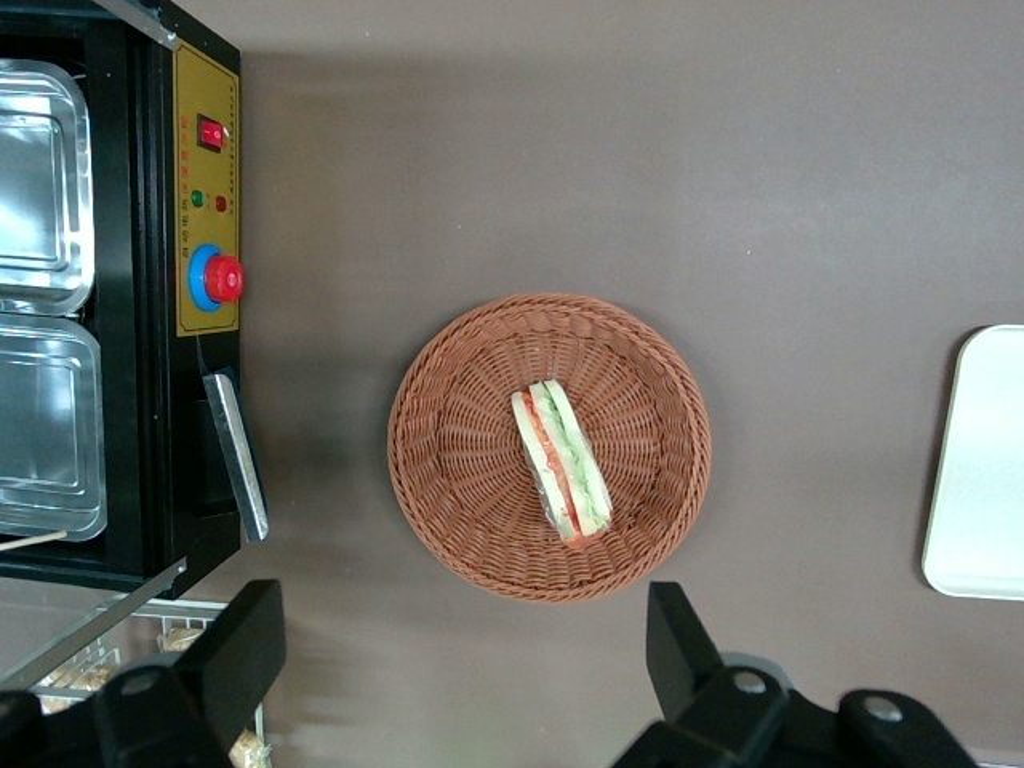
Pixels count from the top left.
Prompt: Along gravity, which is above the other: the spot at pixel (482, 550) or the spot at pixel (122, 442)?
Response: the spot at pixel (122, 442)

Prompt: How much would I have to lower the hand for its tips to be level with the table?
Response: 0.448 metres

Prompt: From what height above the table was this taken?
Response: 0.596 metres

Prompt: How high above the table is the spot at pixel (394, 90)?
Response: 0.000 metres

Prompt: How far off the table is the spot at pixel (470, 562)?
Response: 0.042 metres

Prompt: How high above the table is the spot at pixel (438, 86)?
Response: 0.000 metres

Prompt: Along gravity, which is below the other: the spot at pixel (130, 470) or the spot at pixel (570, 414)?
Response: the spot at pixel (570, 414)

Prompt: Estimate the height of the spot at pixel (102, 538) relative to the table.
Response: 0.132 metres

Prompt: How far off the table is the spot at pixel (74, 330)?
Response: 0.130 metres

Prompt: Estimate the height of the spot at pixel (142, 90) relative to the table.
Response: 0.134 metres

